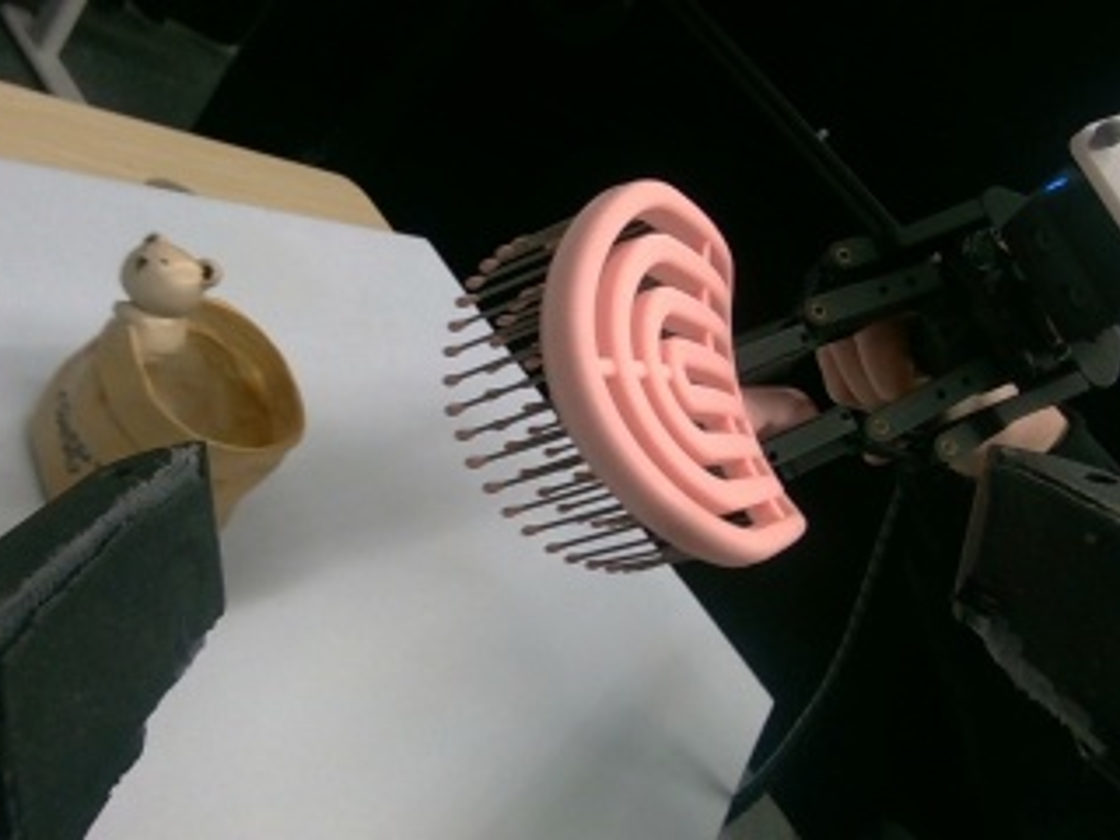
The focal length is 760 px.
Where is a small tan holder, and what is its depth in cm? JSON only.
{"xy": [180, 376], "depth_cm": 31.4}
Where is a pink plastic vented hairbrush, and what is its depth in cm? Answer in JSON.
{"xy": [649, 484], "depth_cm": 11.9}
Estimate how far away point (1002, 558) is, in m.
0.081
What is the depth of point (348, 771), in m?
0.301
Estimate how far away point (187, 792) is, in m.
0.253
